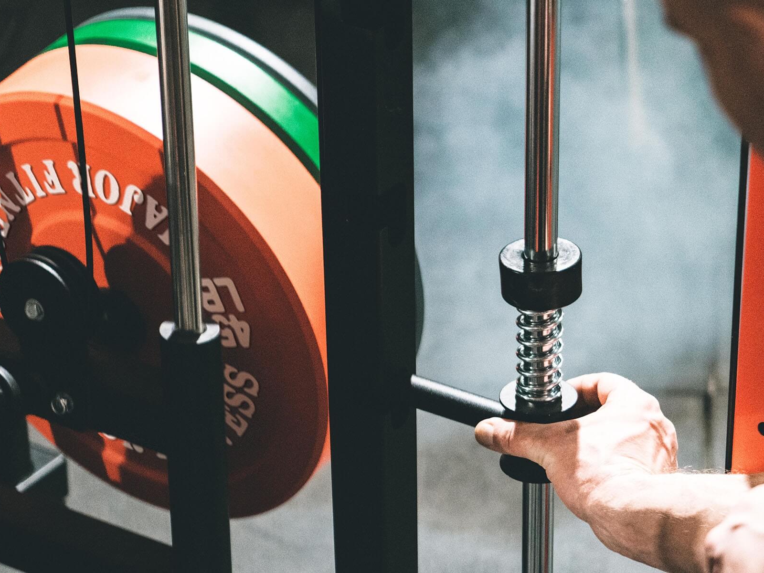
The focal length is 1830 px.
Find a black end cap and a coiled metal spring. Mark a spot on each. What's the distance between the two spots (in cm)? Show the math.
Black end cap: pixel (541, 278), depth ~ 139.9 cm
Coiled metal spring: pixel (539, 355), depth ~ 144.7 cm
Gap in the image plane ~ 6.1 cm
Depth gap = 144.7 - 139.9 = 4.8 cm
Total distance = sqrt(gap in the image plane**2 + depth gap**2) = sqrt(6.1**2 + 4.8**2) = 7.8 cm
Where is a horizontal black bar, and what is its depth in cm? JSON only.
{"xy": [107, 369], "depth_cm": 156.9}
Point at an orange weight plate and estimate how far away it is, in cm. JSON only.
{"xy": [135, 250], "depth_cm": 165.7}
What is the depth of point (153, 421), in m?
1.556
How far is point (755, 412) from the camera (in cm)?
186.3
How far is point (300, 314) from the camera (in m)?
1.641
